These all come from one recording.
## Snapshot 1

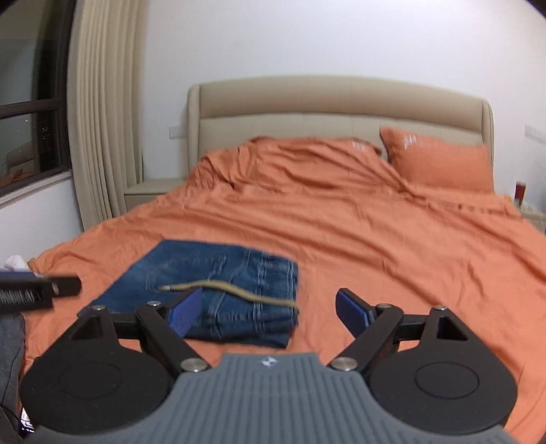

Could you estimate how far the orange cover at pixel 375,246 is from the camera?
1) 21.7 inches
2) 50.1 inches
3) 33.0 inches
1
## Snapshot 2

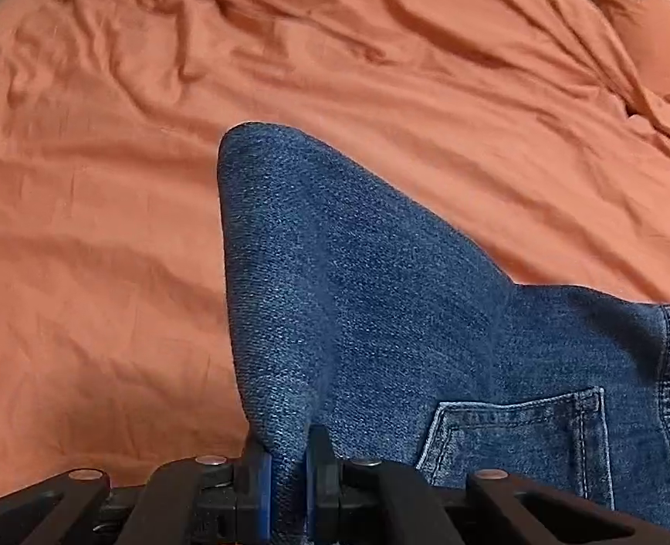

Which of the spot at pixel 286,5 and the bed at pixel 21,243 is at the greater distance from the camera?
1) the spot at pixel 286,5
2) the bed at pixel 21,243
1
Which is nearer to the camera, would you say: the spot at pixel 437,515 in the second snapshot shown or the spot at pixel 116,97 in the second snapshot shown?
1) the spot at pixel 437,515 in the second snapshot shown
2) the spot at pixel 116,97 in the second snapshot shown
1
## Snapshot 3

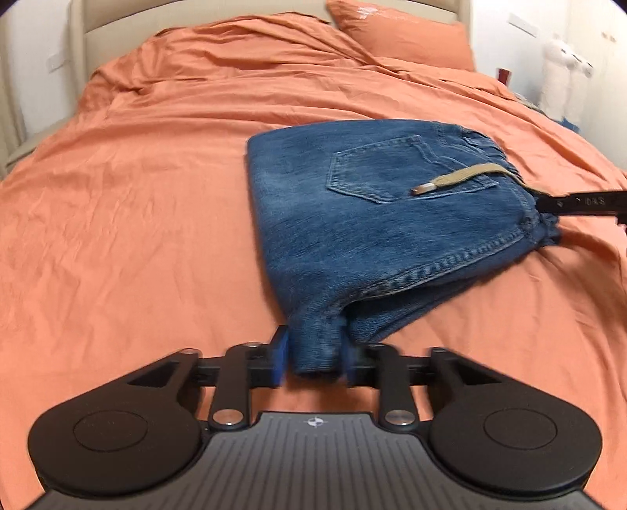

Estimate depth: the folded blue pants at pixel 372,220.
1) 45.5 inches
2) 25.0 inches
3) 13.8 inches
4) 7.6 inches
4
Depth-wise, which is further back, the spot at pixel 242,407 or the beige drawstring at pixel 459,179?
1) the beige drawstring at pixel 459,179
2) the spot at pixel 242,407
1
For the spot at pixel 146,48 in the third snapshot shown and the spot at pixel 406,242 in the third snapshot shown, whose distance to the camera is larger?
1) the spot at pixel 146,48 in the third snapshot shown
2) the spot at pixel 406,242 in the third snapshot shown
1
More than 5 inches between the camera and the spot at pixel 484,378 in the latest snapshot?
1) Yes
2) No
2
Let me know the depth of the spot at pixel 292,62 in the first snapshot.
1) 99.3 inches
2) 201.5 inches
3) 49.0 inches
3
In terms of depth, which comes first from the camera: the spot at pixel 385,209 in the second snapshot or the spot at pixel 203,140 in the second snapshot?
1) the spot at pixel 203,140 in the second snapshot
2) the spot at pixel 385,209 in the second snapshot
2
